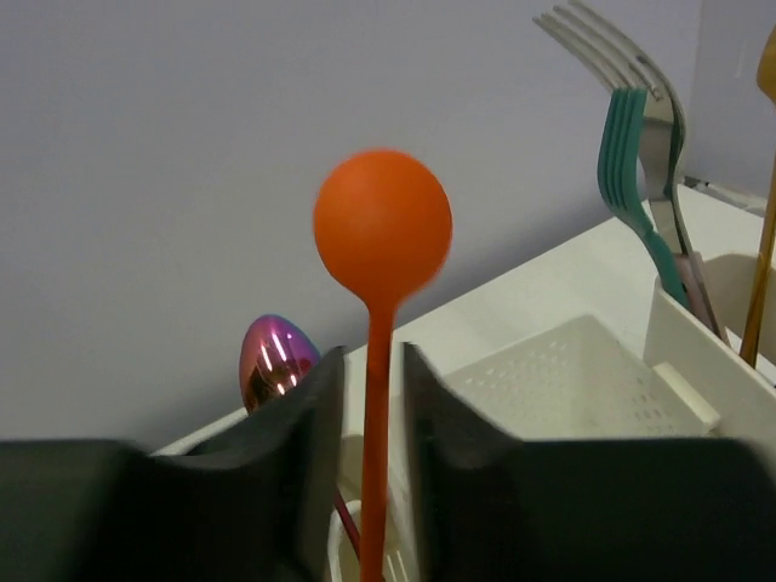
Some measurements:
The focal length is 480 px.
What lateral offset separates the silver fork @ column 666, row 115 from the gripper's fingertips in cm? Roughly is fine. Approximately 9 cm right.
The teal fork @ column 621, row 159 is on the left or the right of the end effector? Right, as far as I can tell.
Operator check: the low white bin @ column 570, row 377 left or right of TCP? Right, I think.
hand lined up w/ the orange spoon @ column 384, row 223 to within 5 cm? Yes.
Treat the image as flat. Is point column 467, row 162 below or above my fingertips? In the image, point column 467, row 162 is above the fingertips.
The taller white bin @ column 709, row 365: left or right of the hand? The taller white bin @ column 709, row 365? right.
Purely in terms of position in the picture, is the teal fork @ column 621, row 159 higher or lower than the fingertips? In the picture, the teal fork @ column 621, row 159 appears higher than the fingertips.
